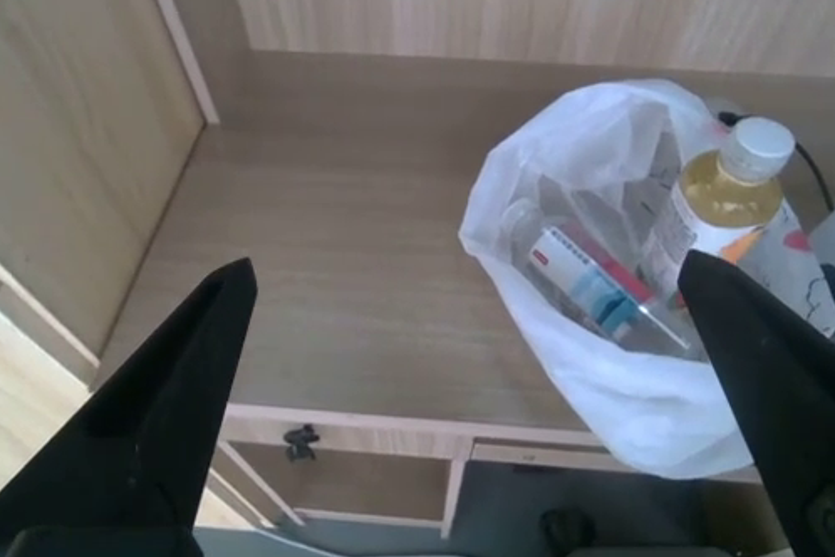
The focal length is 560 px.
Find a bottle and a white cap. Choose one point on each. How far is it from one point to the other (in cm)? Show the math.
Bottle: at (721, 205), depth ≈ 39.1 cm
White cap: at (758, 146), depth ≈ 35.8 cm
Offset in the image plane ≈ 3.3 cm
Depth offset = 39.1 - 35.8 = 3.3 cm
Distance = √(offset in the image plane² + depth offset²) = √(3.3² + 3.3²) = 4.7 cm
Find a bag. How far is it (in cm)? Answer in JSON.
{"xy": [591, 158], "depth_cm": 54.5}
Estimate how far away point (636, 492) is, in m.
1.099
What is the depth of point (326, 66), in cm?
68.7
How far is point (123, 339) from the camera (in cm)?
47.8
